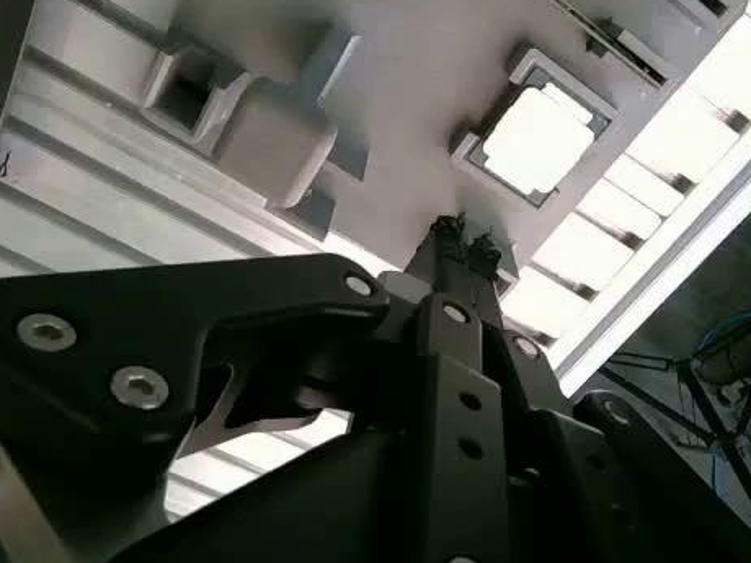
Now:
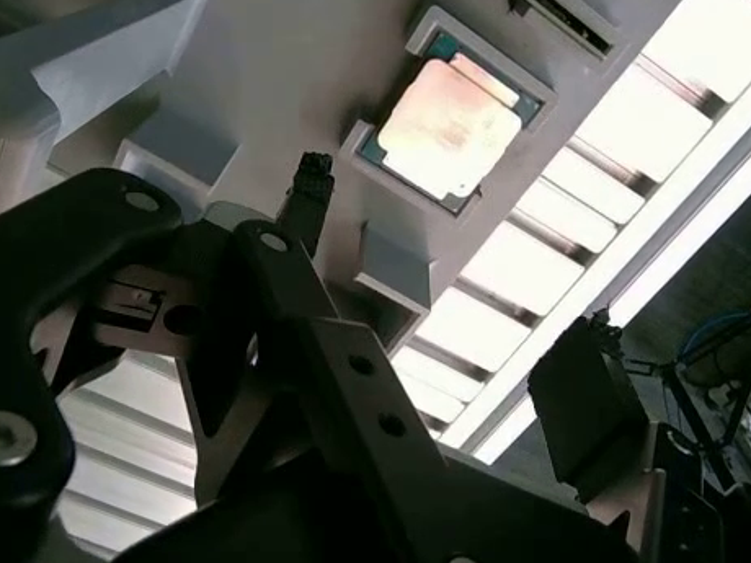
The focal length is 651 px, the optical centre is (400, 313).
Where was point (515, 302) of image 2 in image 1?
[574, 280]
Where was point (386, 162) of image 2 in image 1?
[487, 165]
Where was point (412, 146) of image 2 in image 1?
[508, 153]
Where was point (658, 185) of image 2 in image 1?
[694, 185]
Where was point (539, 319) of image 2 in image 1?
[595, 293]
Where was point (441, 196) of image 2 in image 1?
[528, 192]
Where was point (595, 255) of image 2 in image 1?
[642, 241]
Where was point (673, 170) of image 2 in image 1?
[706, 173]
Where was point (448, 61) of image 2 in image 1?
[540, 89]
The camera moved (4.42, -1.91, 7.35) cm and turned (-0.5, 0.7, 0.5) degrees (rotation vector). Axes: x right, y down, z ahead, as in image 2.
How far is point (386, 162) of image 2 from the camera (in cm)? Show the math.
In image 1: (487, 165)
Lens distortion: small
Without the rotation = (487, 165) rotated by (0.5, -0.7, -0.5) degrees = (478, 159)
Disparity in x = 478 - 386 = 92 px
Pixels from centre = 478 - 400 = 78 px
Depth = (focal length * move right - pixels from centre * move ahead) / disparity = (651 * 4.42 - 78 * 7.35) / 92 = (2877.42 - 573.3) / 92 = 2304.12 / 92 = 25.0 cm
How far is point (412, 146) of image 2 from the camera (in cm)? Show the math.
In image 1: (508, 153)
Lens distortion: small
Without the rotation = (508, 153) rotated by (0.5, -0.7, -0.5) degrees = (499, 146)
Disparity in x = 499 - 412 = 87 px
Pixels from centre = 499 - 400 = 99 px
Depth = (focal length * move right - pixels from centre * move ahead) / disparity = (651 * 4.42 - 99 * 7.35) / 87 = (2877.42 - 727.65) / 87 = 2149.77 / 87 = 24.7 cm
